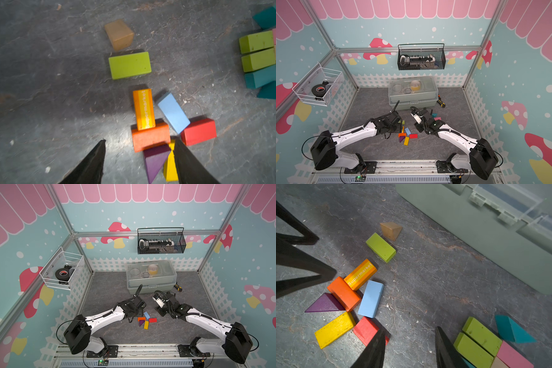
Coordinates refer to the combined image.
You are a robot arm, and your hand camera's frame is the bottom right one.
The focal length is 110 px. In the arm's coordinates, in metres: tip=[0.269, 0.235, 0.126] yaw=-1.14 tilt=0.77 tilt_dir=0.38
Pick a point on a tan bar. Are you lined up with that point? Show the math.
Tan bar: at (500, 367)
Where the gripper would land if lowered vertically: (406, 324)
Gap right in the picture ≈ 0.158 m
Gap up in the picture ≈ -0.059 m
Picture right, in the arm's axes = (cos(yaw), sin(yaw)) = (cos(-1.14), sin(-1.14)) = (0.418, -0.909)
Picture up, in the arm's axes = (-sin(yaw), cos(yaw)) = (0.909, 0.418)
Move = gap right × picture right + gap up × picture up = 0.158 × (0.418, -0.909) + (-0.059) × (0.909, 0.418) = (0.012, -0.168) m
Goal = tip + move = (0.269, 0.235) + (0.012, -0.168) = (0.281, 0.067) m
Length of the move = √(0.012² + (-0.168)²) = 0.168 m
Lined up (within 0.02 m)? 0.168 ≥ 0.02, so no
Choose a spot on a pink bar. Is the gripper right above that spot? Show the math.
Pink bar: at (514, 358)
Where the gripper would land if lowered vertically: (406, 324)
Gap right in the picture ≈ 0.187 m
Gap up in the picture ≈ -0.046 m
Picture right, in the arm's axes = (cos(yaw), sin(yaw)) = (cos(-1.14), sin(-1.14)) = (0.418, -0.909)
Picture up, in the arm's axes = (-sin(yaw), cos(yaw)) = (0.909, 0.418)
Move = gap right × picture right + gap up × picture up = 0.187 × (0.418, -0.909) + (-0.046) × (0.909, 0.418) = (0.036, -0.189) m
Goal = tip + move = (0.269, 0.235) + (0.036, -0.189) = (0.305, 0.046) m
Length of the move = √(0.036² + (-0.189)²) = 0.192 m
Lined up (within 0.02 m)? 0.192 ≥ 0.02, so no
